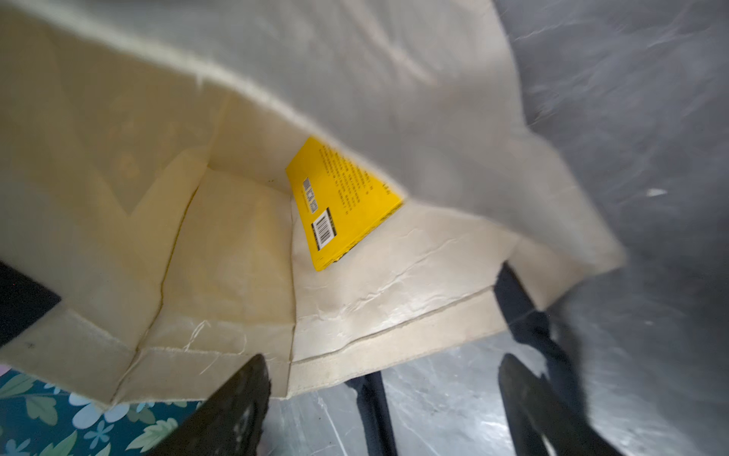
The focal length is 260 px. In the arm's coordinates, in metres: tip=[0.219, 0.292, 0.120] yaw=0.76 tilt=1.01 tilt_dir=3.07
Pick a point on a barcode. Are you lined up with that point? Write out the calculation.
Barcode: pixel (324, 229)
Going straight down, the gripper lands at: (498, 331)
Gap right in the image ≈ -0.158 m
Gap up in the image ≈ 0.079 m
Image right, in the arm's axes = (cos(yaw), sin(yaw)) = (cos(0.76), sin(0.76)) = (0.725, 0.689)
Image up, in the arm's axes = (-sin(yaw), cos(yaw)) = (-0.689, 0.725)
Move = gap right × image right + gap up × image up = -0.158 × (0.725, 0.689) + 0.079 × (-0.689, 0.725) = (-0.169, -0.052) m
Goal = tip + move = (0.219, 0.292) + (-0.169, -0.052) = (0.050, 0.240) m
Distance to move = √((-0.169)² + (-0.052)²) = 0.177 m
Lined up (within 0.02 m)? 0.177 ≥ 0.02, so no
